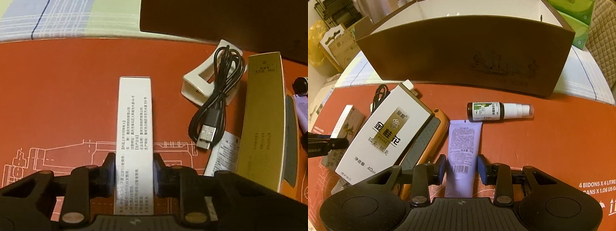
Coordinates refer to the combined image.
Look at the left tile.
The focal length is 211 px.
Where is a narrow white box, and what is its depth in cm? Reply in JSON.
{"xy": [134, 131], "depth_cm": 14.5}
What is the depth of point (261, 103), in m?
0.152
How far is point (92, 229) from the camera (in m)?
0.055
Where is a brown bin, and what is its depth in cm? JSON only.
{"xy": [239, 4], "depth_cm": 19.0}
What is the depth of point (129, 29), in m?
0.253
